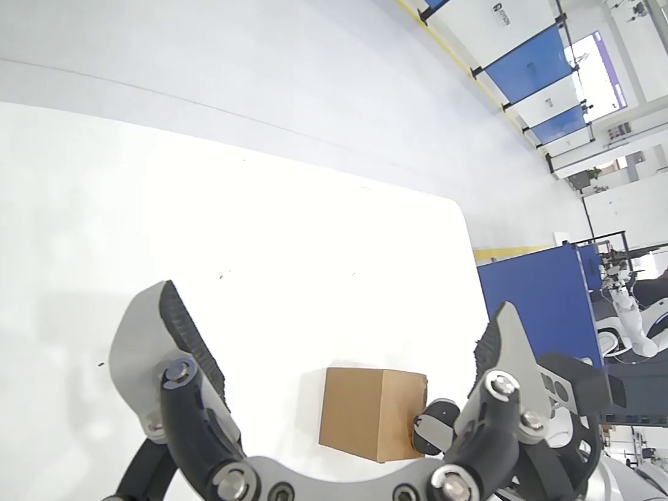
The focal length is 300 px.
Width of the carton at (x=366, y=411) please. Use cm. The span of the carton at (x=366, y=411) from edge to edge is 9.4cm.
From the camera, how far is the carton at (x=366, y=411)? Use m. The carton at (x=366, y=411) has a depth from the camera of 0.275m.
